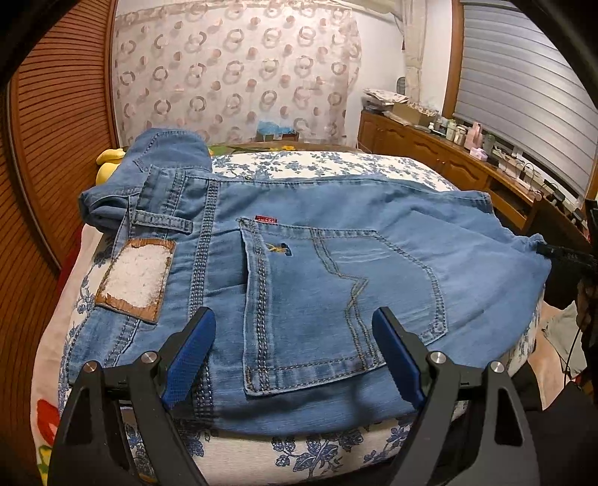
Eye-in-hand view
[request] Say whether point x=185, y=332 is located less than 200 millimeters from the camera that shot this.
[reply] yes
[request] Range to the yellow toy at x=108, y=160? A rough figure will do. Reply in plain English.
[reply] That's 664 millimeters.
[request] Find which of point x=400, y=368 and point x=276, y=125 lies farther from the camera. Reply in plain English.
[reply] Point x=276, y=125, it's more distant.
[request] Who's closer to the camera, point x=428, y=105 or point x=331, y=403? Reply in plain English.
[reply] Point x=331, y=403 is closer to the camera.
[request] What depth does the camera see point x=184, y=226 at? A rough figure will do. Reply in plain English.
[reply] Somewhere near 181 millimeters.
